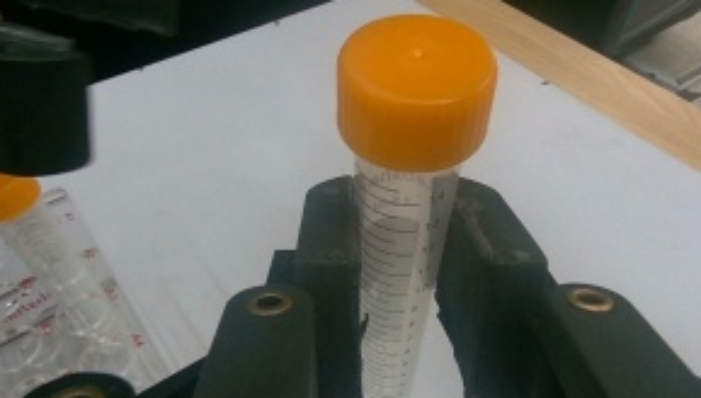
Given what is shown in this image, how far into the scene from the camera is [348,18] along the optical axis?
477mm

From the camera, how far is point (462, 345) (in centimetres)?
8.5

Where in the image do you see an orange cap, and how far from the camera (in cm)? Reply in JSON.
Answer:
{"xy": [418, 95], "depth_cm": 5.8}

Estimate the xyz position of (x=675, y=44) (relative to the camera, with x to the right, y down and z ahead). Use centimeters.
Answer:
(109.5, -51.8, 177.3)

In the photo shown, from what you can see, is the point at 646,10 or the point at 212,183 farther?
the point at 646,10

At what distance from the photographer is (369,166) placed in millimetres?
67

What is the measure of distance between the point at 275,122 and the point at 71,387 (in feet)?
1.070

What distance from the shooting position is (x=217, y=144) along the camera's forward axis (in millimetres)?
362

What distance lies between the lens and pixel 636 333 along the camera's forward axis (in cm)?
6.3

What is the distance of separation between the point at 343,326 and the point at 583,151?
12.94 inches

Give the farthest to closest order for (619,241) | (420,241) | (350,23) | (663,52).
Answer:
(663,52)
(350,23)
(619,241)
(420,241)

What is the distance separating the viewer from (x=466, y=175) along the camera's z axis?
34.2 centimetres

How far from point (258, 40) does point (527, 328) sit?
419 mm

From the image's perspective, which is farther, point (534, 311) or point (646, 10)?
point (646, 10)

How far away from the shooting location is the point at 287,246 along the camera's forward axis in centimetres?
30.2

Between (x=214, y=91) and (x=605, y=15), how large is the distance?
128.3cm

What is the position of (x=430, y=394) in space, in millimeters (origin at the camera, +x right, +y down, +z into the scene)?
(37, 91, 241)

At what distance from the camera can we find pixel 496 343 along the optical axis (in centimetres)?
7.7
